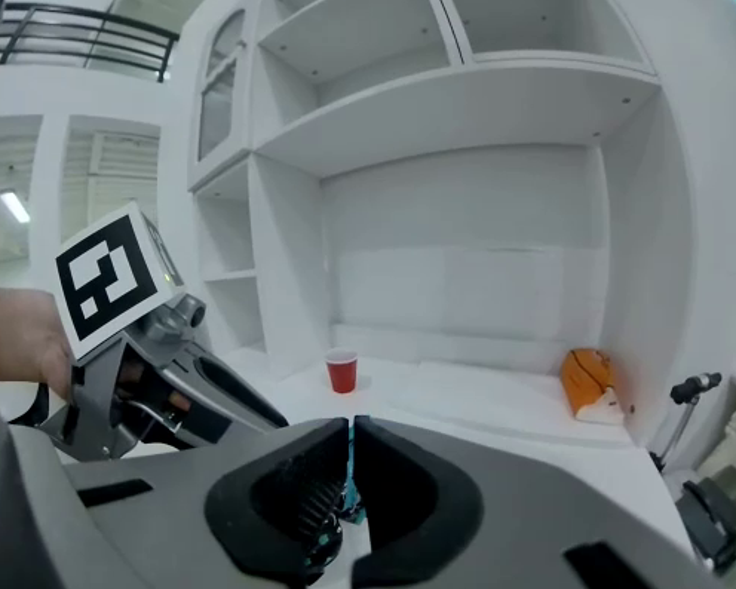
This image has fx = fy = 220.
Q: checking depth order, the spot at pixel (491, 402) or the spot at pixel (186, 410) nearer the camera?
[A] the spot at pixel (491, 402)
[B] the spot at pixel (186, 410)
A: [B] the spot at pixel (186, 410)
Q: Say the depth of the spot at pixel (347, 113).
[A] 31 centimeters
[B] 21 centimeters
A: [A] 31 centimeters
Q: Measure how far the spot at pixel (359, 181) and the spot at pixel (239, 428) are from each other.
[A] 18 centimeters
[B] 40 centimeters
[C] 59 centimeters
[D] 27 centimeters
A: [C] 59 centimeters
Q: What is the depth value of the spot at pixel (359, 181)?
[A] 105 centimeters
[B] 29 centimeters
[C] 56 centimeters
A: [C] 56 centimeters
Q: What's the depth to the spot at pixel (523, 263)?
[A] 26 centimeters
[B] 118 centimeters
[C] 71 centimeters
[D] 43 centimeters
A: [D] 43 centimeters
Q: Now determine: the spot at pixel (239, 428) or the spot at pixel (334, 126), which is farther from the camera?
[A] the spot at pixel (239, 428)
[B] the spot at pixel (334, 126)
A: [B] the spot at pixel (334, 126)
